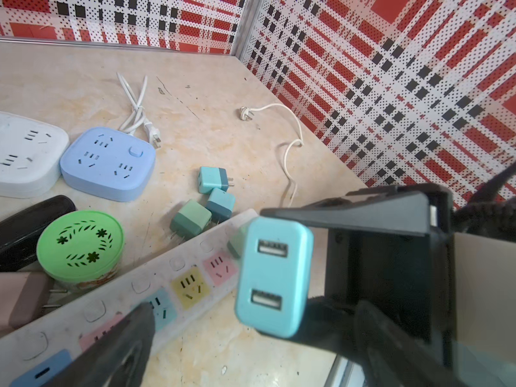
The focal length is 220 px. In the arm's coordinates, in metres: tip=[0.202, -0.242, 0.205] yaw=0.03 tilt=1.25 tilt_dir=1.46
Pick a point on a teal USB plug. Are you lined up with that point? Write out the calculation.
Teal USB plug: at (276, 262)
Where the gripper would land if lowered vertically: (252, 317)
Gap right in the picture ~ 0.001 m
Gap up in the picture ~ 0.013 m
Picture right, in the arm's axes = (cos(yaw), sin(yaw)) = (cos(0.03), sin(0.03)) = (1.000, 0.030)
Picture up, in the arm's axes = (-sin(yaw), cos(yaw)) = (-0.030, 1.000)
Move = gap right * picture right + gap up * picture up = 0.001 * (1.000, 0.030) + 0.013 * (-0.030, 1.000) = (0.001, 0.013) m
New position = tip + move = (0.202, -0.242) + (0.001, 0.013) = (0.203, -0.229) m
Distance to move = sqrt(0.001**2 + 0.013**2) = 0.013 m
Lined up (within 0.02 m)? 0.013 < 0.02, so yes
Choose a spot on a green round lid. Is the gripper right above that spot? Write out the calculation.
Green round lid: at (80, 243)
Where the gripper would land if lowered vertically: (252, 317)
Gap right in the picture ~ -0.120 m
Gap up in the picture ~ 0.084 m
Picture right, in the arm's axes = (cos(yaw), sin(yaw)) = (cos(0.03), sin(0.03)) = (1.000, 0.030)
Picture up, in the arm's axes = (-sin(yaw), cos(yaw)) = (-0.030, 1.000)
Move = gap right * picture right + gap up * picture up = -0.120 * (1.000, 0.030) + 0.084 * (-0.030, 1.000) = (-0.123, 0.080) m
New position = tip + move = (0.202, -0.242) + (-0.123, 0.080) = (0.079, -0.162) m
Distance to move = sqrt((-0.123)**2 + 0.080**2) = 0.147 m
Lined up (within 0.02 m)? 0.147 >= 0.02, so no
